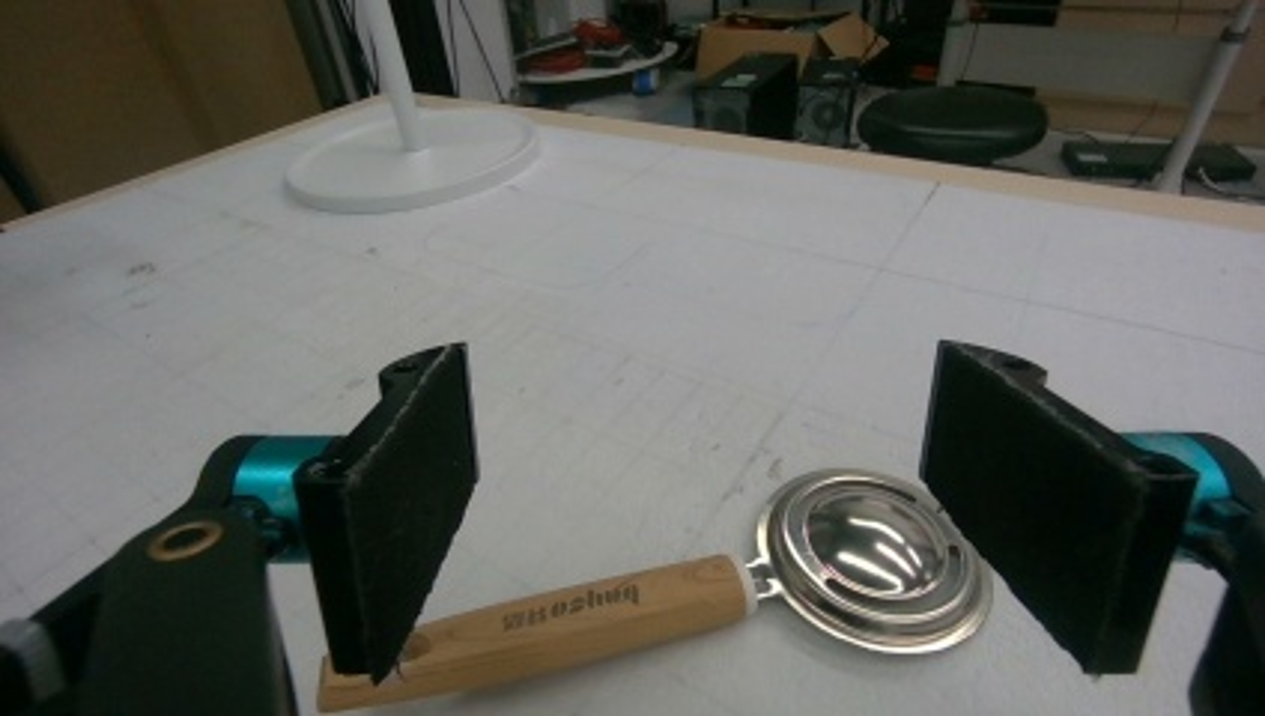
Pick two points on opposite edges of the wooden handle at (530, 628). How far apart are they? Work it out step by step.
Actual span ~ 2.0 cm
Opposite edges: (524, 601), (541, 674)
Span in the image = sqrt((541 - 524)**2 + (674 - 601)**2) = 75 px
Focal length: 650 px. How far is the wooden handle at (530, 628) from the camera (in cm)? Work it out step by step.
Distance from the camera = focal length * actual span / span in the image = 650 * 2.0 / 75 = 17.3 cm
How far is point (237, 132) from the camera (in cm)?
183.7
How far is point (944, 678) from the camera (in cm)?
18.1
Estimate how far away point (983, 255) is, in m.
0.36
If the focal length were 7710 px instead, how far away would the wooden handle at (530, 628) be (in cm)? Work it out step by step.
Distance from the camera = focal length * actual span / span in the image = 7710 * 2.0 / 75 = 205.6 cm
